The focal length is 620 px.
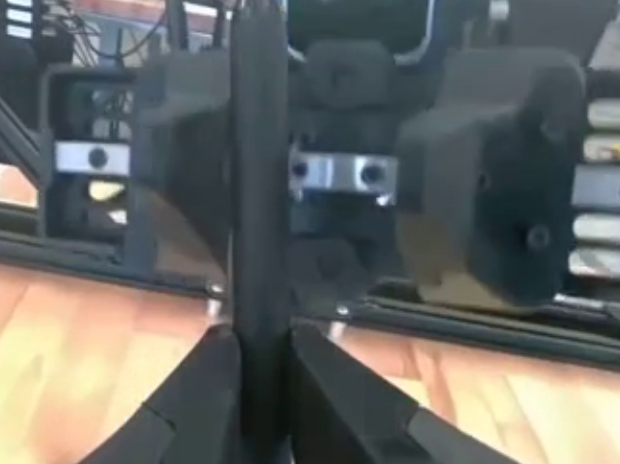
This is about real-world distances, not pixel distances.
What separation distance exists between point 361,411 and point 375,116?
0.389 feet

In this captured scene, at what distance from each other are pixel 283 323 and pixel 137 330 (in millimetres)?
396

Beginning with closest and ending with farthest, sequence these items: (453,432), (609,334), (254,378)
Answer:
(453,432)
(254,378)
(609,334)

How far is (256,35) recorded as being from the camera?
0.332 ft

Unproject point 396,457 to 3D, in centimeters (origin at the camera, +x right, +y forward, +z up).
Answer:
(0.8, 6.3, -2.3)

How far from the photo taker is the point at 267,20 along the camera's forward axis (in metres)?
0.102

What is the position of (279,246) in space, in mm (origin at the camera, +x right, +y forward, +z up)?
(-5, 99, -2)

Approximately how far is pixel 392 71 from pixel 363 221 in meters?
0.043

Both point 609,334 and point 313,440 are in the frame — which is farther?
point 609,334

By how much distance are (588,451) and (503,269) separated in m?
0.394

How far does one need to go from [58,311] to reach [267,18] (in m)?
0.420

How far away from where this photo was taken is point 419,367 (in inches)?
20.52

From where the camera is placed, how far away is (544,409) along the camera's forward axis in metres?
0.517

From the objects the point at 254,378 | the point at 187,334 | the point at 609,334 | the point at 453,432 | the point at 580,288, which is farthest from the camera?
the point at 609,334

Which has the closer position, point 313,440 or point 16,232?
point 313,440

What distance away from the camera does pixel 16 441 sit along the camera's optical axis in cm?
34.8

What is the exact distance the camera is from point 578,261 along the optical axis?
16.4 centimetres

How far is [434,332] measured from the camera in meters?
0.563

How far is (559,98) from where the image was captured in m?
0.156

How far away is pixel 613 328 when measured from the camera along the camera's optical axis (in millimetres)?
619

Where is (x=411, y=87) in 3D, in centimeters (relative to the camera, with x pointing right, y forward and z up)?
(2.8, 18.2, 4.1)

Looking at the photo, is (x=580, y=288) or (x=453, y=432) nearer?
(x=453, y=432)

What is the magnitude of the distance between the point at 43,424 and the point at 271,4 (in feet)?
1.142
